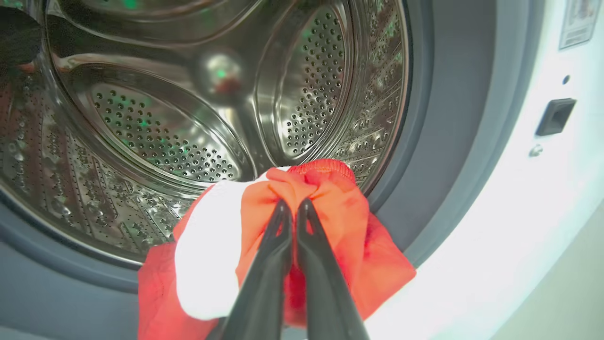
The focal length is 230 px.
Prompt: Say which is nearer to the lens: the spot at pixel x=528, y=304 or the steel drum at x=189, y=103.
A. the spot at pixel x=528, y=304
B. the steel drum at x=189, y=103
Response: A

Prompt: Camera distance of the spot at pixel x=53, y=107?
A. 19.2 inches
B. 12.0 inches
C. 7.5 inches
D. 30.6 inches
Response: B

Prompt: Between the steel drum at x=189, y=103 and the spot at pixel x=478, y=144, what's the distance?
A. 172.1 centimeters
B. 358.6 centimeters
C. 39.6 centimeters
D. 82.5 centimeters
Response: C

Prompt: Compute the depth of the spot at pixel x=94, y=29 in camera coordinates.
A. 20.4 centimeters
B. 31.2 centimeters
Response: B

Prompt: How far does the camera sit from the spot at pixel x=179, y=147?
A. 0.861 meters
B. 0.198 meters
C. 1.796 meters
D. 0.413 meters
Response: D

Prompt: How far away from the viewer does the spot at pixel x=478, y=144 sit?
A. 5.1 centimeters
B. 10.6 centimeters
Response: B

